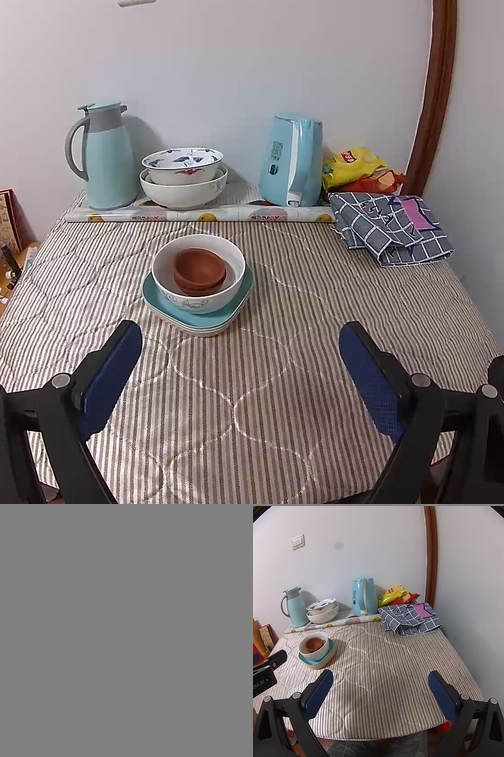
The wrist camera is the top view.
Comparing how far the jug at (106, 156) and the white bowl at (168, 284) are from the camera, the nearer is the white bowl.
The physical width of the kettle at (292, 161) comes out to 0.130 m.
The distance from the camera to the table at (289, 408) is 0.280 m.
